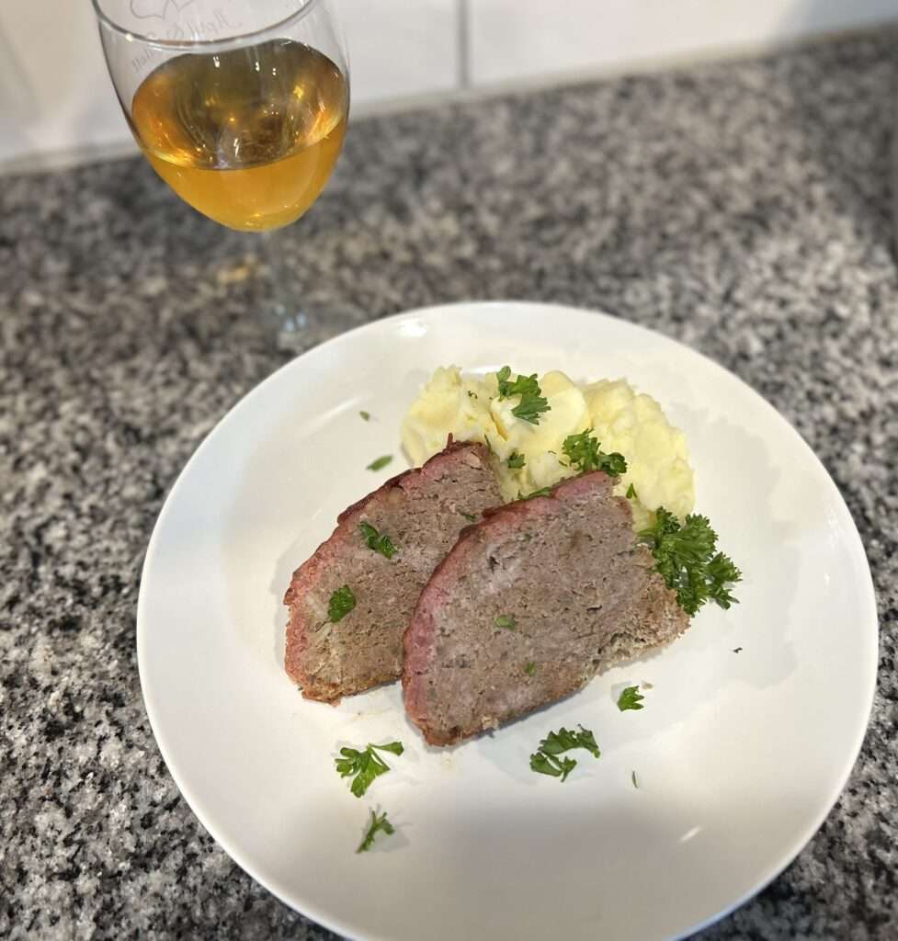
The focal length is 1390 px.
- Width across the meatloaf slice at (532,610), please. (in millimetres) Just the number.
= 63
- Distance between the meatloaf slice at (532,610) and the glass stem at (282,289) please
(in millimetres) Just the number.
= 210
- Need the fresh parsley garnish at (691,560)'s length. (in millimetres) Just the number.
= 39
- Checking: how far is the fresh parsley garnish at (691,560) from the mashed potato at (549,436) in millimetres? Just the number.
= 64
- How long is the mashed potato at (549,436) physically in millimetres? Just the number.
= 97
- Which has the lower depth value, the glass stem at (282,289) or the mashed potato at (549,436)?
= mashed potato
